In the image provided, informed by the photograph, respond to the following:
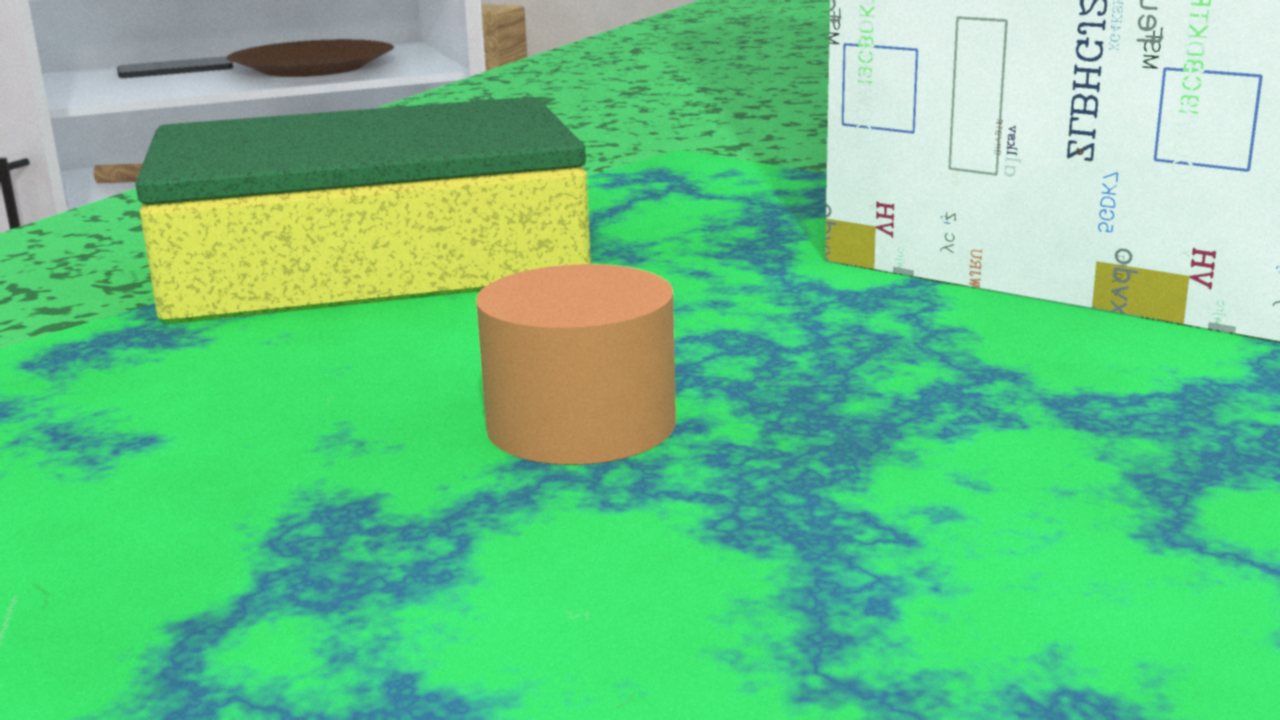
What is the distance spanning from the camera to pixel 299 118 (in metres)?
0.397

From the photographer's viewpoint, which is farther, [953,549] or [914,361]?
[914,361]

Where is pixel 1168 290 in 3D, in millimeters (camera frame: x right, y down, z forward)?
(123, -16, 322)

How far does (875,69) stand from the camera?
0.350 meters

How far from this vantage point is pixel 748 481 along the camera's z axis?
25.5 centimetres

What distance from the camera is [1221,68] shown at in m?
0.300

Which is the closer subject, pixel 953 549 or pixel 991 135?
pixel 953 549

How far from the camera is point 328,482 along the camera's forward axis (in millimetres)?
260

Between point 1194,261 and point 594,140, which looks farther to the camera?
point 594,140

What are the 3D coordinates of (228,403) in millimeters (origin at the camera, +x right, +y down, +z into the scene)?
(-88, 9, 297)

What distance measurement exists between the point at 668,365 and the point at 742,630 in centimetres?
7.3

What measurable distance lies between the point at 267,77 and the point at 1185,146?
168.4 cm

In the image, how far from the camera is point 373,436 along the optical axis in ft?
0.916

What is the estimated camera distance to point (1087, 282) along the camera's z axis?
1.094 ft

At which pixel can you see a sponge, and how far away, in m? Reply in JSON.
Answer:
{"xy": [358, 206], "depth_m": 0.345}

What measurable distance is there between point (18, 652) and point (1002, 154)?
9.49 inches

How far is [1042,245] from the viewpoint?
33.8 cm

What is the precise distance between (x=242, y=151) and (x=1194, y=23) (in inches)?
9.11
